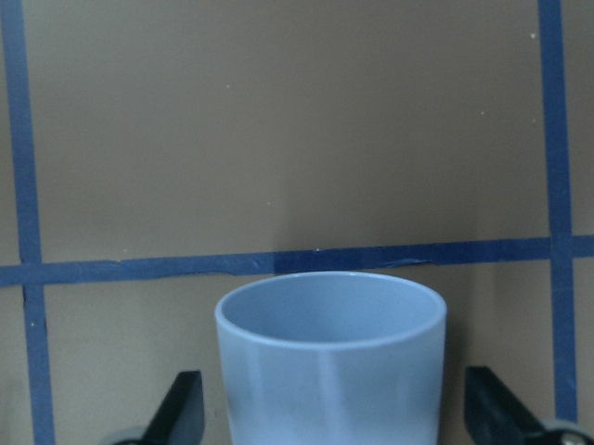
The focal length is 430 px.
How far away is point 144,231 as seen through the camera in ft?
0.629

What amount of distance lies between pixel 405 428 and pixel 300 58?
5.91 inches

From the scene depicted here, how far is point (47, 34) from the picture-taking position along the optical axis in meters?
0.189

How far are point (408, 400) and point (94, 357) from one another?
140 mm

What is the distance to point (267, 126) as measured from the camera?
0.189 m

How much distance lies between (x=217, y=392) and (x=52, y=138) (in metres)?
0.135

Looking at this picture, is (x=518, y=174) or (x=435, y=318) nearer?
(x=435, y=318)

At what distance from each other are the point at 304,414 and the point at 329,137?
0.371 feet

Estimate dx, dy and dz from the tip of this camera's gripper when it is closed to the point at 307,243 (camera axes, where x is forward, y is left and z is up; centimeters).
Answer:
(3.0, 0.8, 4.9)

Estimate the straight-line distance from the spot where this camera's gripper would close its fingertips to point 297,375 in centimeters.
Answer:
3.8

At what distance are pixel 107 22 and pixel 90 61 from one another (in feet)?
0.061

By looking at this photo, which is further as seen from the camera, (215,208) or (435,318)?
(215,208)

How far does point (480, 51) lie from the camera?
186mm

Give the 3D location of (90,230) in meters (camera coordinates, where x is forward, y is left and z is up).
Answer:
(0.192, 0.093, -0.003)

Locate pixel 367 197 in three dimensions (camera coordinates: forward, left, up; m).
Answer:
(0.189, -0.030, 0.012)

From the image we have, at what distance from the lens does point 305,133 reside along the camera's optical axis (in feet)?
0.619

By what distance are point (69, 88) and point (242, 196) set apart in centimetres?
9.0

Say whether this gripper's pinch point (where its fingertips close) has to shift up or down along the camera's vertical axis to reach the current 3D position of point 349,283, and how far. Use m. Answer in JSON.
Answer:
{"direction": "up", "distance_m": 0.032}

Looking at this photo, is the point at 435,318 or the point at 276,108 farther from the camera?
the point at 276,108

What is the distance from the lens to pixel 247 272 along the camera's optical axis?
0.191 m

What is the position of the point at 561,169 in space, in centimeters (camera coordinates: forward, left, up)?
(18.7, -11.5, 2.4)

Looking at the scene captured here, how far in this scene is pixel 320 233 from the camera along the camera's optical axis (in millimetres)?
190

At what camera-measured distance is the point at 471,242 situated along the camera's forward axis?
18.9cm

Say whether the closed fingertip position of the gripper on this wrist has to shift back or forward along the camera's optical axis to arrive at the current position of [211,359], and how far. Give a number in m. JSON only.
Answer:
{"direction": "forward", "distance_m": 0.033}

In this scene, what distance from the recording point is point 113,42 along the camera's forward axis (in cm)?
18.9
